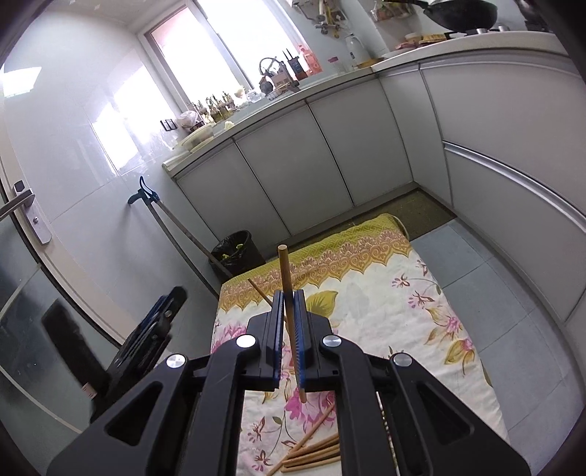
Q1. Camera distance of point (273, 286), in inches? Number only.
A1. 25.6

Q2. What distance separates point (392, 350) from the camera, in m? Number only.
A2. 0.353

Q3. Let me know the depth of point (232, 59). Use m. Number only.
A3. 1.265

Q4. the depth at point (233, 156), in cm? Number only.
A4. 105.0

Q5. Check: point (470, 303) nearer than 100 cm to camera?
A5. yes

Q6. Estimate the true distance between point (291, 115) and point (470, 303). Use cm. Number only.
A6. 108.8

